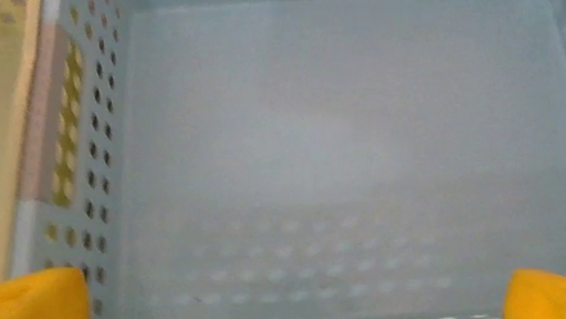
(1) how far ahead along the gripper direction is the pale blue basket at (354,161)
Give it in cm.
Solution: approx. 17.1 cm
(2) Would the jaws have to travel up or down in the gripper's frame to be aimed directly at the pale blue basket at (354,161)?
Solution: down
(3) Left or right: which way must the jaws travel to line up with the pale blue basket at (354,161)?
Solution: right
